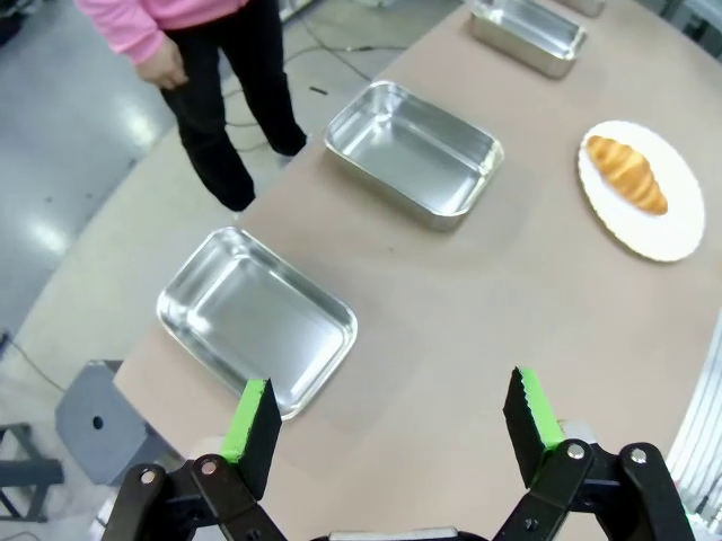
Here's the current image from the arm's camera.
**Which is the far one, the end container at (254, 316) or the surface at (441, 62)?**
The surface at (441, 62) is deeper.

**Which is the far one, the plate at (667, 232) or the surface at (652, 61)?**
The surface at (652, 61) is deeper.

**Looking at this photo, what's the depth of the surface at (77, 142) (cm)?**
Depth: 171.0 cm.

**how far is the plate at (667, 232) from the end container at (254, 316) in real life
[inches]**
It comes to 21.3 in.

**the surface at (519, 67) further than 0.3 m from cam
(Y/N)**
Y.

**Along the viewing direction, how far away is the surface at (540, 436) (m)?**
Around 0.099 m.

